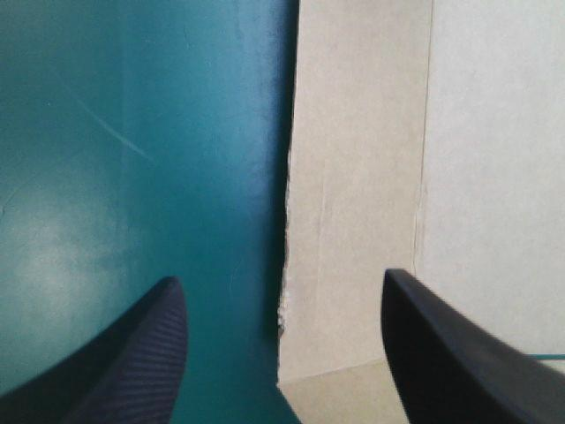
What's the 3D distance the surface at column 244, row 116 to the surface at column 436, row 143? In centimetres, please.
12.6 cm
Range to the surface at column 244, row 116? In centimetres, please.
Estimated at 27.1 cm.
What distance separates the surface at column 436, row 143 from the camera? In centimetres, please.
The surface at column 436, row 143 sits about 28.6 cm away.
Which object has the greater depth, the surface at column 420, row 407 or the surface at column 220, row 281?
The surface at column 220, row 281 lies farther out.
